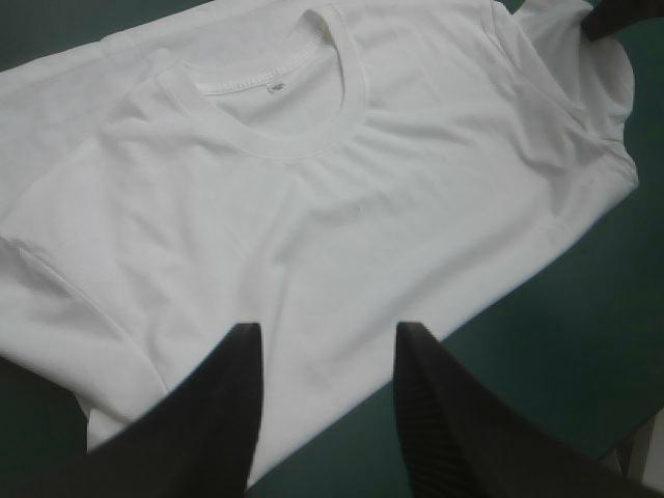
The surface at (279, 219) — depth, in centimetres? About 41.1 cm from the camera.
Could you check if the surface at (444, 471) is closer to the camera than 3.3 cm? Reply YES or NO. NO
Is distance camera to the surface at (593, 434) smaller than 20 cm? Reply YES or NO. NO
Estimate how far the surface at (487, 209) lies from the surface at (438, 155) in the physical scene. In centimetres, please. Just about 6.6 cm.
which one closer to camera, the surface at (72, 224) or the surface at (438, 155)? The surface at (72, 224) is nearer.
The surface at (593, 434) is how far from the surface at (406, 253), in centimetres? That's roughly 20.7 cm.
